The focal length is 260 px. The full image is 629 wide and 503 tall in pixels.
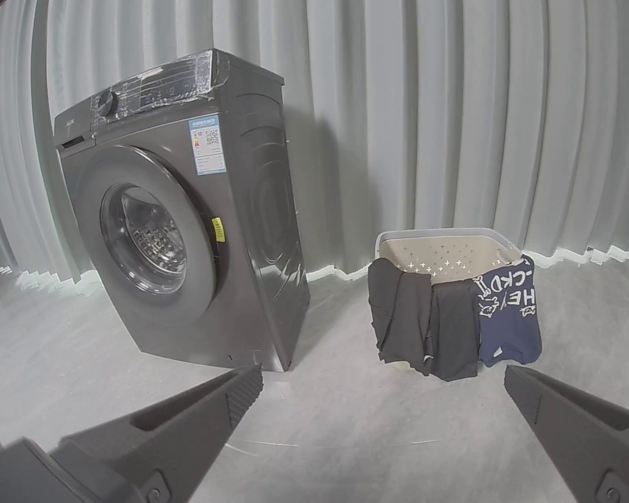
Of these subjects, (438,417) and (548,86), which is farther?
(548,86)

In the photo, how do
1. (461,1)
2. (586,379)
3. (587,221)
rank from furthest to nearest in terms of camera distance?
(587,221)
(461,1)
(586,379)

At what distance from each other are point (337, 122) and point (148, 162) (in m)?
0.660

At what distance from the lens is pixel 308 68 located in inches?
35.07

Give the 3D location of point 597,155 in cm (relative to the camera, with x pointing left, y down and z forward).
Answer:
(-129.0, -44.7, 71.9)

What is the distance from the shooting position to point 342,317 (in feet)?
3.203

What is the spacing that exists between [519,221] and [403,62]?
0.848m

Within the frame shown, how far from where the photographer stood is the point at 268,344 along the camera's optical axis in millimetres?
712

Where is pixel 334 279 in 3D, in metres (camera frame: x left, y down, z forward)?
(-0.091, 0.128, 1.213)

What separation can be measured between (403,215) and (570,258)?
3.262 ft

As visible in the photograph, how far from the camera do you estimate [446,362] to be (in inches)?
22.13

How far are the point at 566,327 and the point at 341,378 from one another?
82.1cm

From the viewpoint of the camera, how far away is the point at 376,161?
1.005m

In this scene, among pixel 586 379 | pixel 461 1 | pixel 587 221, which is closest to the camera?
pixel 586 379

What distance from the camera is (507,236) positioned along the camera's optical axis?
100.1 centimetres

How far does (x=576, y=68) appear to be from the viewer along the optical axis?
0.576 m

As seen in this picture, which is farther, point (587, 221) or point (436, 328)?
point (587, 221)

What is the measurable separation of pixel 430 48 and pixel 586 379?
4.105 ft

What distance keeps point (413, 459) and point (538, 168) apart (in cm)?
118.7

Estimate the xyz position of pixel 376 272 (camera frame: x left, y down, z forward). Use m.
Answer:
(-0.138, 0.048, 0.580)

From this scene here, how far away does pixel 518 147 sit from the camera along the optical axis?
2.697 feet

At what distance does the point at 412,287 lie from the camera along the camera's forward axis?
1.722 ft

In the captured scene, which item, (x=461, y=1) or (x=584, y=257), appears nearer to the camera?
(x=461, y=1)
